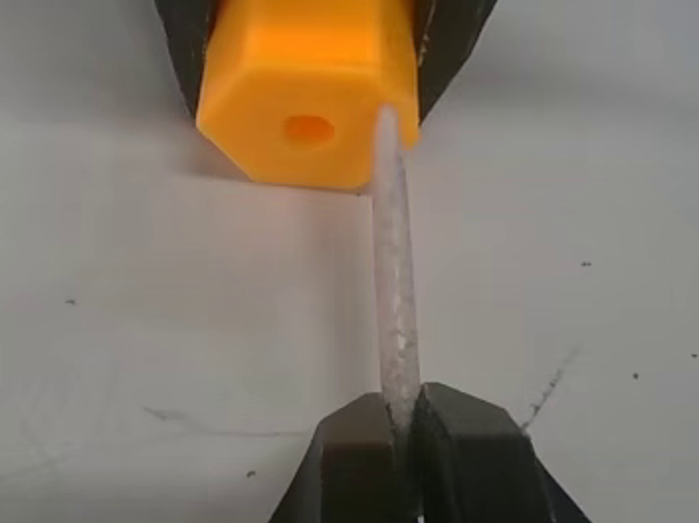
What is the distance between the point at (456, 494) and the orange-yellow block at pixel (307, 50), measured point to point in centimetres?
6.1
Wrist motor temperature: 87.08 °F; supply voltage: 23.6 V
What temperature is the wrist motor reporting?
The wrist motor is reporting 87.08 °F.
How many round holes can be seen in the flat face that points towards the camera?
There is one hole in that face.
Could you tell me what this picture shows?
Dark gripper jaws hold a thin, whitish, pointed stick near an orange-yellow hexagonal block with a hole in it, which sits between other dark jaws above a scuffed pale surface.
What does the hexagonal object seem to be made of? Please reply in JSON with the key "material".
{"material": "plastic"}
